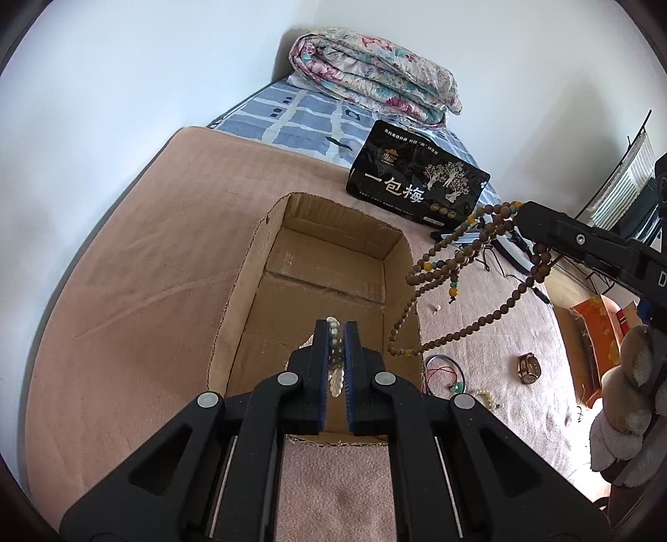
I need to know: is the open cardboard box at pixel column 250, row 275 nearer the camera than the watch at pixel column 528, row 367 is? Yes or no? yes
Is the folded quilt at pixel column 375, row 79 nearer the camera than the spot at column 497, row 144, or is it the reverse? the folded quilt at pixel column 375, row 79
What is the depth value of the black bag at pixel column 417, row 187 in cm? approx. 41.9 cm
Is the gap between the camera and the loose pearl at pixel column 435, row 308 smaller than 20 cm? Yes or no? no
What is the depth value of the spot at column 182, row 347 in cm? approx. 20.9 cm
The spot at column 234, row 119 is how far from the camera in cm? approx. 53.5 cm
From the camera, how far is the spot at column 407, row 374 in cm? approx. 22.5 cm
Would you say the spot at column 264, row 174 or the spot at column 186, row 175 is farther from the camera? the spot at column 264, row 174
